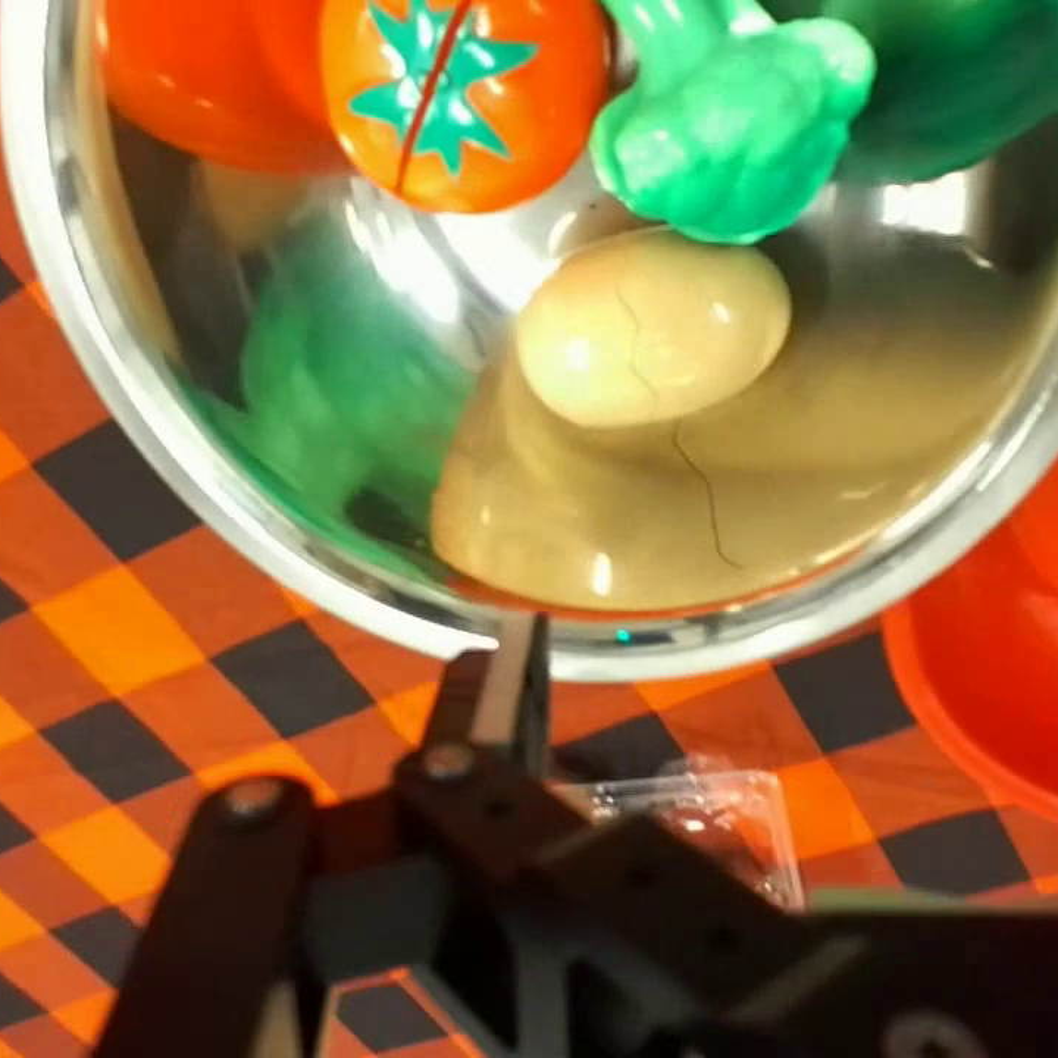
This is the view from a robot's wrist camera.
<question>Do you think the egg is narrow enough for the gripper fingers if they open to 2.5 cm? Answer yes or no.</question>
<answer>No</answer>
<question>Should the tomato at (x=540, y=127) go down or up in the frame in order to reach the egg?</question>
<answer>Down</answer>
